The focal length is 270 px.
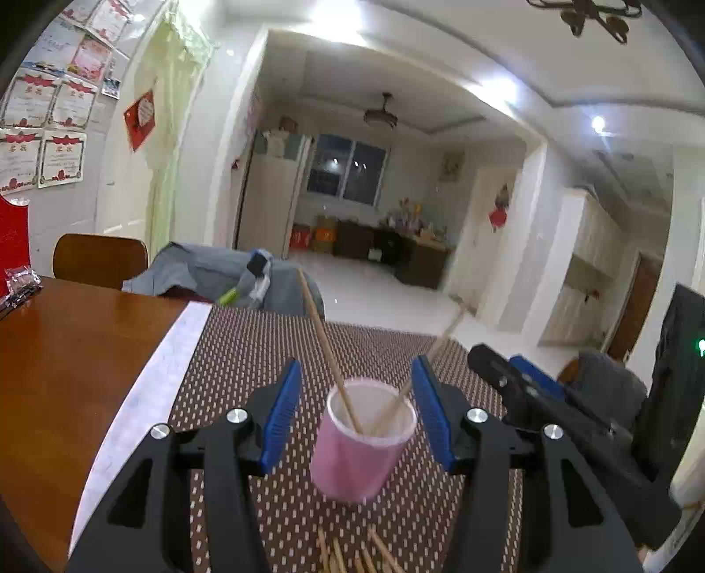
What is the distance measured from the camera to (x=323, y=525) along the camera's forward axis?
188 millimetres

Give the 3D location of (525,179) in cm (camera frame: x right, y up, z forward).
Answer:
(206.2, 139.2, 260.2)

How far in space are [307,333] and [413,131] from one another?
5.013 meters

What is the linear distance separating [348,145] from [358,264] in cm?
226.3

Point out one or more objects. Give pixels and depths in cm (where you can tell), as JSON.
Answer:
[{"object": "brown dotted placemat", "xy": [247, 353], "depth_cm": 42.3}, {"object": "pink paper cup", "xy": [359, 459], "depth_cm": 19.1}, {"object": "wooden table", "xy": [66, 353]}]

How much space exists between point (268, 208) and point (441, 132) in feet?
10.277

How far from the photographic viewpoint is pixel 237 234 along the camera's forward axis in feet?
11.544

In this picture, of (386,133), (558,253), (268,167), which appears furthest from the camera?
(386,133)

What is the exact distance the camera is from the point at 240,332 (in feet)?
1.562

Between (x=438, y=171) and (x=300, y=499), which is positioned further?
(x=438, y=171)

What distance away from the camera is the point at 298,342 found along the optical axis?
50.3cm

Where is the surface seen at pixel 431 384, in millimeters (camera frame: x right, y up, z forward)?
(29, -34, 98)

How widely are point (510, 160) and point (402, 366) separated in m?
3.759

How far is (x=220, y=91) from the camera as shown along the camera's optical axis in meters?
1.560

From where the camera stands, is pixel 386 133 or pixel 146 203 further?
pixel 386 133

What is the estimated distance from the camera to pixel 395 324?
2.640 metres

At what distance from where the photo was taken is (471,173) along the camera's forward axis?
3752 millimetres

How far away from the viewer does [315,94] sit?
11.558 ft
